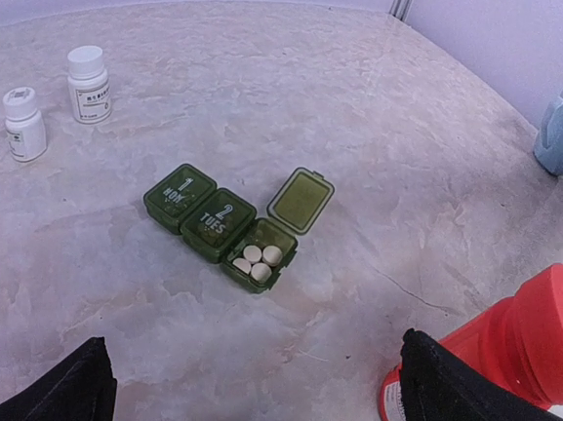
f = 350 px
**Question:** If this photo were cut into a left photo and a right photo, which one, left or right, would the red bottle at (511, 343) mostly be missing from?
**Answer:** left

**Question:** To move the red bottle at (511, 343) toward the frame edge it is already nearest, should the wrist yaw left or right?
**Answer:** left

